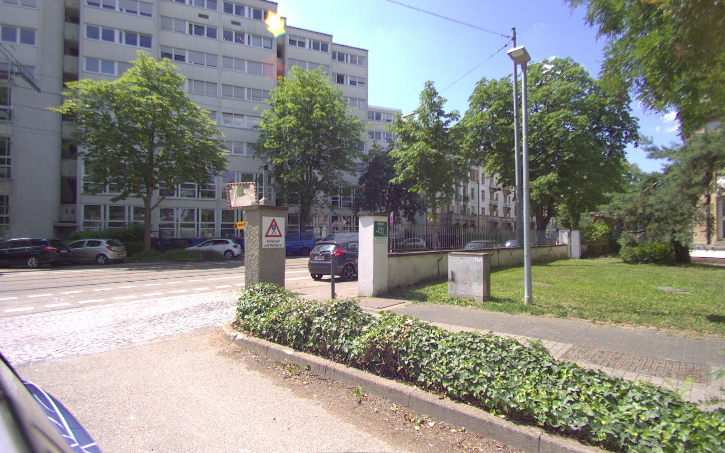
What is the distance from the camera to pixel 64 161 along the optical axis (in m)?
31.9

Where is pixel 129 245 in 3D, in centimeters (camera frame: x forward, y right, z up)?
(2720, -1641, -144)

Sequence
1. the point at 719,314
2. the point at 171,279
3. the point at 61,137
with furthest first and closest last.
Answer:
the point at 61,137, the point at 171,279, the point at 719,314

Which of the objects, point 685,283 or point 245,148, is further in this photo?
point 245,148

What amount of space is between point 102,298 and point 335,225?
46.1 metres

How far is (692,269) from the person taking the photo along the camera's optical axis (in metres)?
14.1

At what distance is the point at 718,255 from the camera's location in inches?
711

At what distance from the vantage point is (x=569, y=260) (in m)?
20.4

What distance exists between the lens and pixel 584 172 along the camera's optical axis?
26.1 meters

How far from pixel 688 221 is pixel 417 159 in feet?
35.3

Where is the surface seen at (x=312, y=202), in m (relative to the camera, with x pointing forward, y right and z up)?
(33.25, -3.90, 1.94)

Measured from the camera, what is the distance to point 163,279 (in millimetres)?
13774

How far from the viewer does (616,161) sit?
1156 inches

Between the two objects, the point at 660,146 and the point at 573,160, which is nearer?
the point at 660,146

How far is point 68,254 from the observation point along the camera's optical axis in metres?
20.5

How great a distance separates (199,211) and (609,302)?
3582 centimetres

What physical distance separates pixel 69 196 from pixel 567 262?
133 feet

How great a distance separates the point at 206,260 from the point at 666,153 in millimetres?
25047

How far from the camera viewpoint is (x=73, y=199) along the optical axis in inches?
1384

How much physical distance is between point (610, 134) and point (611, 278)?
25.8 metres

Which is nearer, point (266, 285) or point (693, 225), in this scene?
point (266, 285)

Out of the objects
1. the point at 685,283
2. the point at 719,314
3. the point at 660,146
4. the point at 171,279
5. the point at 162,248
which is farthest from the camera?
the point at 162,248

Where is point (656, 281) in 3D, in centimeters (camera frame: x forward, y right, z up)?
(1027, 818, -149)
